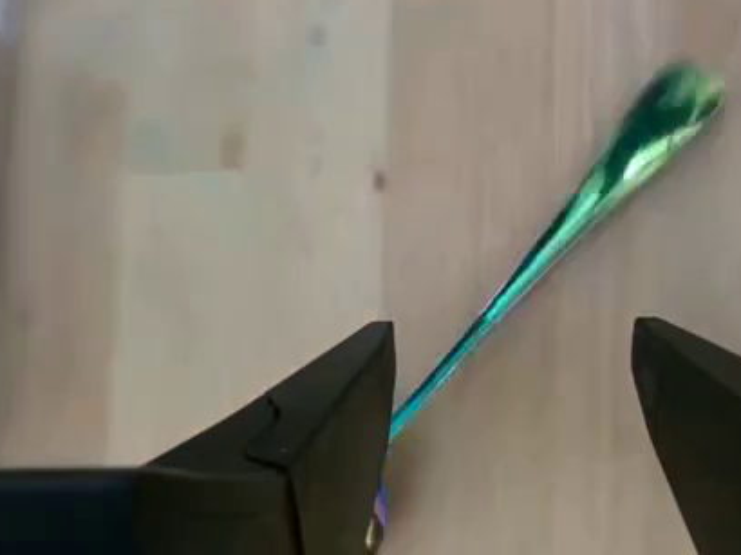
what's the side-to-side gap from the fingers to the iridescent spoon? About 4.5cm to the right, I think.
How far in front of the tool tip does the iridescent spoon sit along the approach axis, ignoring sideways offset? Estimated 5.0cm.
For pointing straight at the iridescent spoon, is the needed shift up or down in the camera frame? Up.
